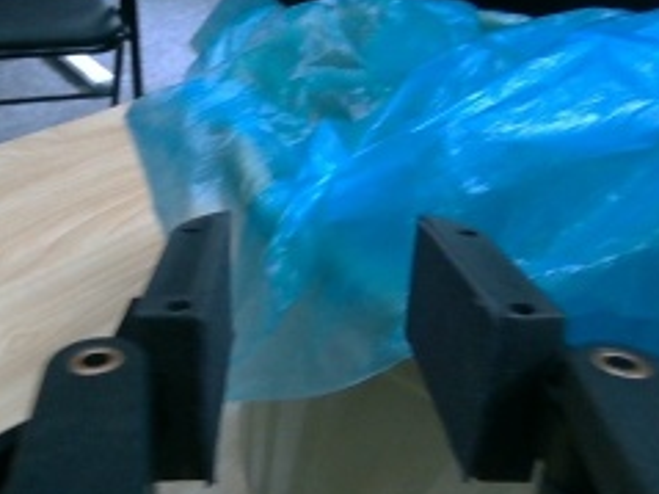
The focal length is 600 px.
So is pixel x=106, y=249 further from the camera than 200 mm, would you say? yep
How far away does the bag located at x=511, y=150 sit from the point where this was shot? roughly 171 mm
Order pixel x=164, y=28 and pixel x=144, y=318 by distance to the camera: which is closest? pixel x=144, y=318
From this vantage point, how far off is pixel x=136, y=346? roughly 71 mm
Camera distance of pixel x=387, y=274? roughly 156 mm
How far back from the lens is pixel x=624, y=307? roughly 174 mm
